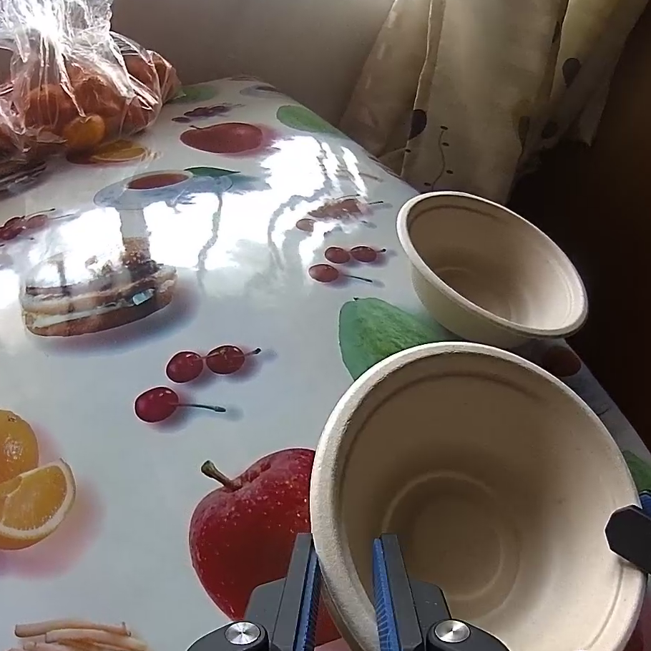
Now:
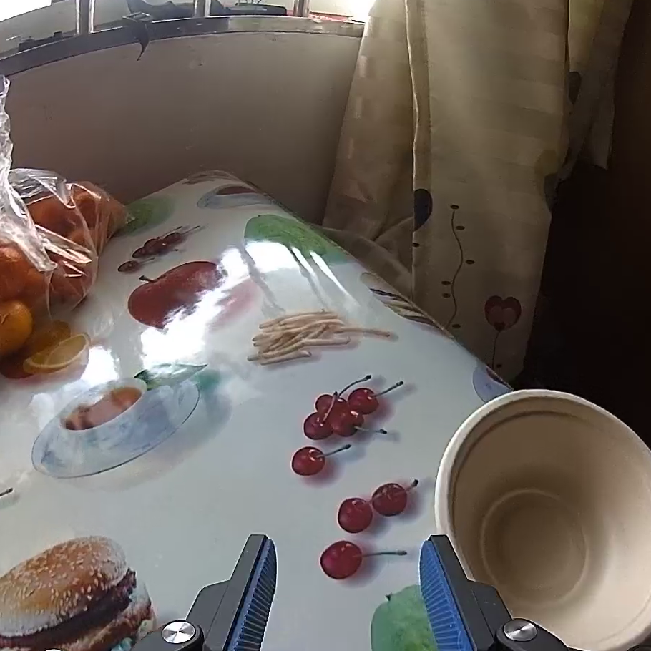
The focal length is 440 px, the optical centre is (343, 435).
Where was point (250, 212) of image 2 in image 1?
[283, 102]
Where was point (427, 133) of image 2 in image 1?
[431, 69]
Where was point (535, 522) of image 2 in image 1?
[470, 292]
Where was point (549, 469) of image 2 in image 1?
[483, 259]
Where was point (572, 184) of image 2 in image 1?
[557, 154]
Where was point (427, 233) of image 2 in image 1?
[418, 143]
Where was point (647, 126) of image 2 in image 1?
[633, 116]
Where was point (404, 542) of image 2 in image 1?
[370, 278]
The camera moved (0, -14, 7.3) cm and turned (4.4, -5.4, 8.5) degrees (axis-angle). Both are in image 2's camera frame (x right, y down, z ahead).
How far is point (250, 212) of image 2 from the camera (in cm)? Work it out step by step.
Match in image 1: (283, 102)
Lens distortion: too large to triangulate
Depth by eye ≈ 38.3 cm
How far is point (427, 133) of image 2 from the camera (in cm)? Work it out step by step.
Match in image 1: (431, 69)
Lens distortion: too large to triangulate
Depth by eye ≈ 34.8 cm
